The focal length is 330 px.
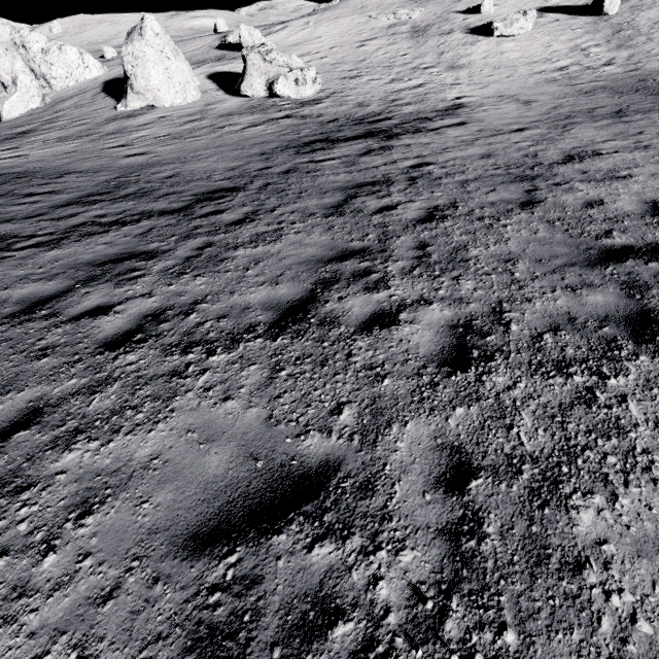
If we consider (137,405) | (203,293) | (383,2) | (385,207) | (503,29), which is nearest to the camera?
(137,405)

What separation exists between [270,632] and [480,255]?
17.4 feet

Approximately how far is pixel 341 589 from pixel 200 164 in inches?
540

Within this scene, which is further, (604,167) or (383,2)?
(383,2)

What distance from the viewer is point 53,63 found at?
35.0 meters

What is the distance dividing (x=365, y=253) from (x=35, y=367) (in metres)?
4.81

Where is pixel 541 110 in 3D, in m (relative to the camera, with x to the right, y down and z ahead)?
(9.75, -10.08, 15.18)

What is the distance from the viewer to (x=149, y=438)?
3021mm

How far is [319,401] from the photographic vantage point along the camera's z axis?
3225 mm

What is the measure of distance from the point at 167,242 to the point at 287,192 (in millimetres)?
3623

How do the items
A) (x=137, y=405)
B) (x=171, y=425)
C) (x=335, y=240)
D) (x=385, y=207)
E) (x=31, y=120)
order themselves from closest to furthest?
(x=171, y=425), (x=137, y=405), (x=335, y=240), (x=385, y=207), (x=31, y=120)

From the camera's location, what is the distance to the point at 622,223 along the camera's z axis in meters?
5.83

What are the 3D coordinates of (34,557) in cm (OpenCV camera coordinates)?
(-207, 160, 232)

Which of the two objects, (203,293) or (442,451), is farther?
(203,293)

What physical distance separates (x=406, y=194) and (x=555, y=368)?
235 inches

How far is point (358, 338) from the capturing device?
155 inches

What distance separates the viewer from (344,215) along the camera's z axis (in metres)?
7.22

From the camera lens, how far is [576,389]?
312cm

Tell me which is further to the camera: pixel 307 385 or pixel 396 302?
pixel 396 302

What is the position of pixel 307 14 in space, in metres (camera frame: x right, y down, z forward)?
(-2.81, -39.98, 41.88)

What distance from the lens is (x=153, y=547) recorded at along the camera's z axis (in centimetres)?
231

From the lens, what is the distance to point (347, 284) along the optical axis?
4.91m

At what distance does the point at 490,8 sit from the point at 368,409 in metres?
47.2
